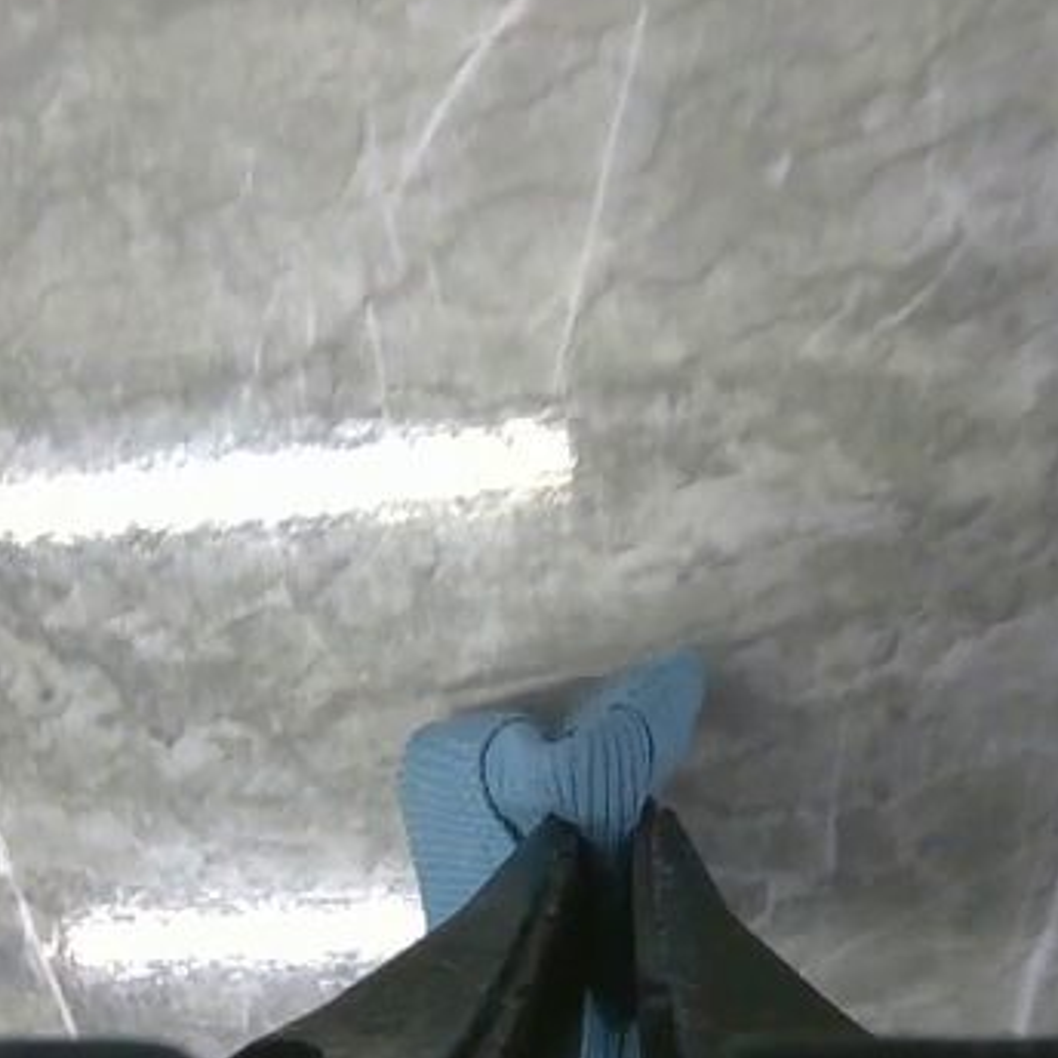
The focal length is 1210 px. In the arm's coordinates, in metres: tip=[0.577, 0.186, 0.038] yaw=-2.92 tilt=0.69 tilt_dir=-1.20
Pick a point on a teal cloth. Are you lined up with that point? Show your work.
Teal cloth: at (487, 779)
Going straight down, the gripper lands at: (609, 833)
Gap right in the picture ≈ -0.016 m
Gap up in the picture ≈ 0.005 m
Picture right, in the arm's axes = (cos(yaw), sin(yaw)) = (cos(-2.92), sin(-2.92)) = (-0.976, -0.220)
Picture up, in the arm's axes = (-sin(yaw), cos(yaw)) = (0.220, -0.976)
Move = gap right × picture right + gap up × picture up = -0.016 × (-0.976, -0.220) + 0.005 × (0.220, -0.976) = (0.017, -0.001) m
Goal = tip + move = (0.577, 0.186) + (0.017, -0.001) = (0.594, 0.185) m
Length of the move = √(0.017² + (-0.001)²) = 0.017 m
Lined up (within 0.02 m)? 0.017 < 0.02, so yes
